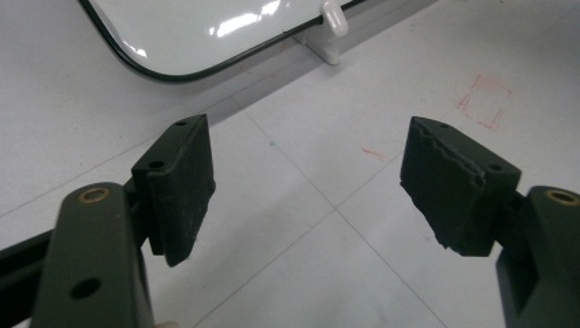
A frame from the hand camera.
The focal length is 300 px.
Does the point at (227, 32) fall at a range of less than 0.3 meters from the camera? yes
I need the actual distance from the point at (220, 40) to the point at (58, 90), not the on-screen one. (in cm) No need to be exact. The distance is about 11 centimeters.
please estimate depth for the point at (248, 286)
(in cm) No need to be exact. Estimated at 13 centimeters.
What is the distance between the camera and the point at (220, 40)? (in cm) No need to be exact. About 15 centimeters.
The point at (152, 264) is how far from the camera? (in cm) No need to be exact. Depth: 13 centimeters.
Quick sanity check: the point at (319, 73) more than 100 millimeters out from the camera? yes
